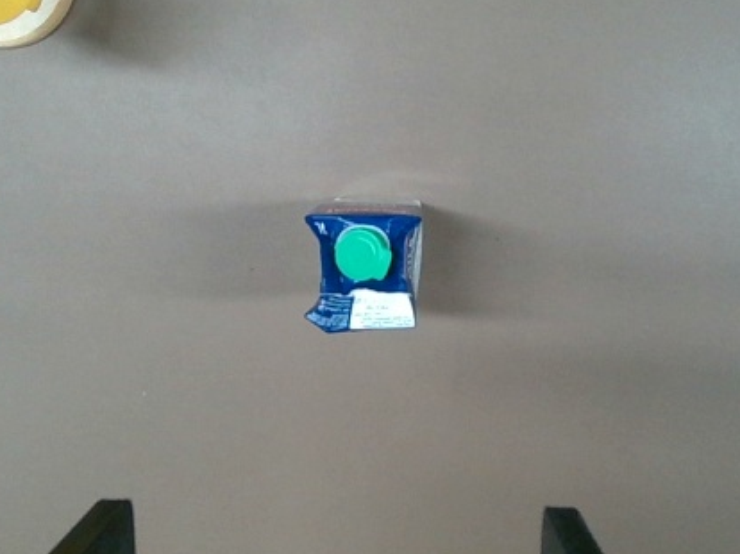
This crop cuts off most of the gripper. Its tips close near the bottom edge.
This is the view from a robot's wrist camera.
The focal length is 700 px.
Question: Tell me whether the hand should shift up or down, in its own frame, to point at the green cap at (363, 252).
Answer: Up

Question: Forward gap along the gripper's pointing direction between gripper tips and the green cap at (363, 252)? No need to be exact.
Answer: About 25 cm

